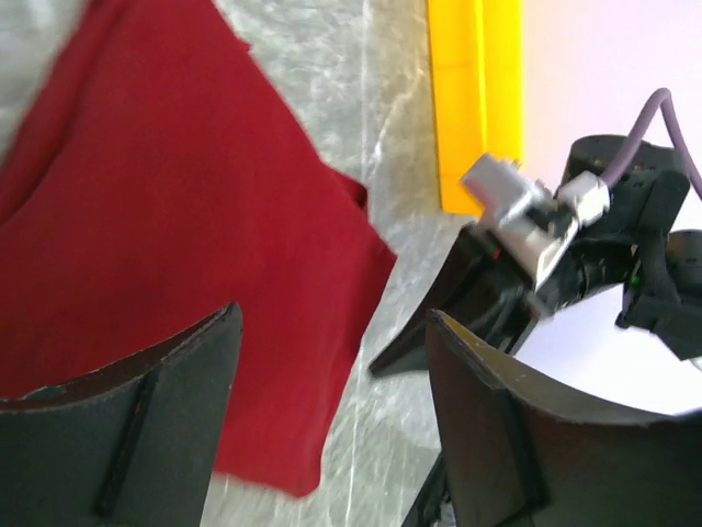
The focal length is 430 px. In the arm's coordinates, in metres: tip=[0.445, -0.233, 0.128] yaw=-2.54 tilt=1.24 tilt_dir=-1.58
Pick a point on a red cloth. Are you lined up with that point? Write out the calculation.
Red cloth: at (167, 192)
Where the gripper would land, going straight down: (167, 302)
Error right in the picture ≈ -0.002 m
Error up in the picture ≈ 0.050 m
Picture right, in the arm's axes = (cos(yaw), sin(yaw)) = (cos(-2.54), sin(-2.54)) = (-0.824, -0.566)
Picture up, in the arm's axes = (-sin(yaw), cos(yaw)) = (0.566, -0.824)
Move = error right * picture right + error up * picture up = -0.002 * (-0.824, -0.566) + 0.050 * (0.566, -0.824) = (0.030, -0.040) m
New position = tip + move = (0.445, -0.233) + (0.030, -0.040) = (0.475, -0.273) m
Distance to move = sqrt(0.030^2 + (-0.040)^2) = 0.050 m
Lined up (within 0.02 m)? 0.050 >= 0.02, so no
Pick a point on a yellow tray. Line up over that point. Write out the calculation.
Yellow tray: at (474, 33)
Where the gripper would land, going straight down: (167, 302)
Error right in the picture ≈ 0.331 m
Error up in the picture ≈ 0.269 m
Picture right, in the arm's axes = (cos(yaw), sin(yaw)) = (cos(-2.54), sin(-2.54)) = (-0.824, -0.566)
Picture up, in the arm's axes = (-sin(yaw), cos(yaw)) = (0.566, -0.824)
Move = error right * picture right + error up * picture up = 0.331 * (-0.824, -0.566) + 0.269 * (0.566, -0.824) = (-0.120, -0.409) m
New position = tip + move = (0.445, -0.233) + (-0.120, -0.409) = (0.325, -0.642) m
Distance to move = sqrt((-0.120)^2 + (-0.409)^2) = 0.426 m
Lined up to begin with (within 0.02 m)? 0.426 >= 0.02, so no
